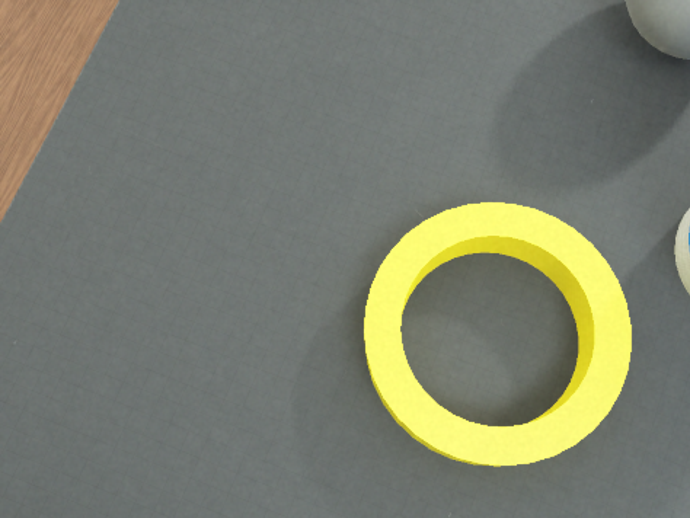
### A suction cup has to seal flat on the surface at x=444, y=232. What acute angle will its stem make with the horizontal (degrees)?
90°

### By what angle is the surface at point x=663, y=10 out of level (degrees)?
76°

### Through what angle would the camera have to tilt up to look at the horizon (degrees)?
74°

